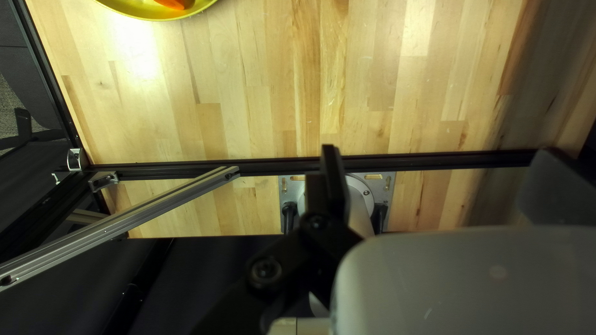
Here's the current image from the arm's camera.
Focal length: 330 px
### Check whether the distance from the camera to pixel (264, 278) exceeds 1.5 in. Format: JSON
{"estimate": true}

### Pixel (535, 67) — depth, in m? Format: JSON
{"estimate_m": 0.442}

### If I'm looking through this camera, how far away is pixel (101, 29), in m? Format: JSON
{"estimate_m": 0.419}

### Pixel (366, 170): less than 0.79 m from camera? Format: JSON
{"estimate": true}

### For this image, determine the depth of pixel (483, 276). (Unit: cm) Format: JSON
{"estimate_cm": 6.7}

